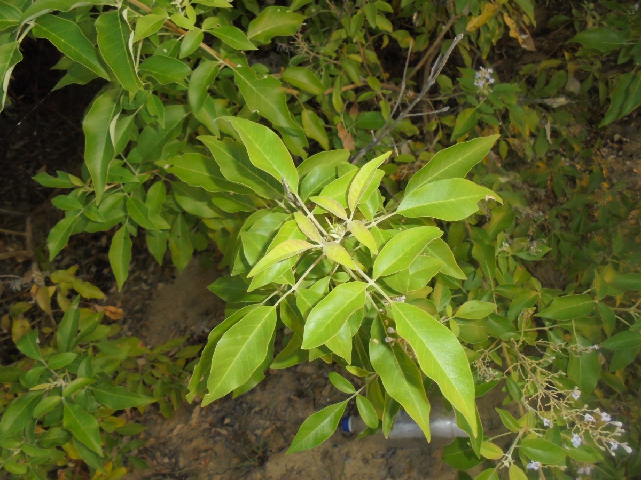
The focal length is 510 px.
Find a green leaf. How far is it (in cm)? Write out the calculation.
Location: (438, 357)
Endpoints: (403, 303), (477, 434)
Apparent size = sqrt((477 - 403)^2 + (434 - 303)^2) = 150 px
Physical size: about 9.6 cm
Depth = focal length * physical size / apparent size = 510 * 9.6 / 150 = 32.6 cm
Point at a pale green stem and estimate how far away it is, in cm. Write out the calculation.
Location: (309, 213)
Endpoints: (283, 178), (327, 236)
Apparent size = sqrt((327 - 283)^2 + (236 - 178)^2) = 73 px
Physical size: about 5.4 cm
Depth = focal length * physical size / apparent size = 510 * 5.4 / 73 = 37.7 cm
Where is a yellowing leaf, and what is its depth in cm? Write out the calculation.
Location: (280, 254)
Endpoints: (247, 274), (308, 242)
Apparent size = sqrt((308 - 247)^2 + (274 - 242)^2) = 69 px
Physical size: about 4.6 cm
Depth = focal length * physical size / apparent size = 510 * 4.6 / 69 = 34.0 cm
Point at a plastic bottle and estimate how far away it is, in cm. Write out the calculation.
Location: (412, 428)
Endpoints: (340, 426), (466, 433)
Apparent size = sqrt((466 - 340)^2 + (433 - 426)^2) = 126 px
Physical size: about 21.5 cm
Depth = focal length * physical size / apparent size = 510 * 21.5 / 126 = 87.0 cm
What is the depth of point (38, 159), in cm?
114.6
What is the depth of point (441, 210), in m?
0.38
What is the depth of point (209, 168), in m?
0.48
